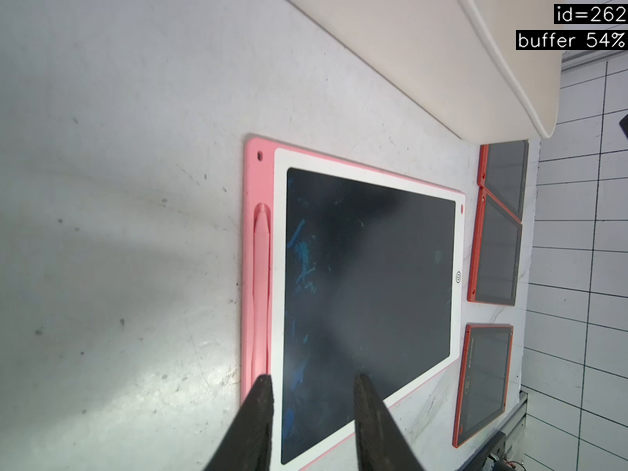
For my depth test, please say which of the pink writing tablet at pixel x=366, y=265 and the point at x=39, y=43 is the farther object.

the pink writing tablet at pixel x=366, y=265

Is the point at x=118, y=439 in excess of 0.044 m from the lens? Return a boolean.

true

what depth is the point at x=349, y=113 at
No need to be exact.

0.18 m

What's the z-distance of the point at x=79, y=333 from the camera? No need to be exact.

0.09 m

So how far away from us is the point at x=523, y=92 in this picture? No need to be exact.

0.21 m

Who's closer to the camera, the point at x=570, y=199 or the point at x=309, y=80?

the point at x=309, y=80

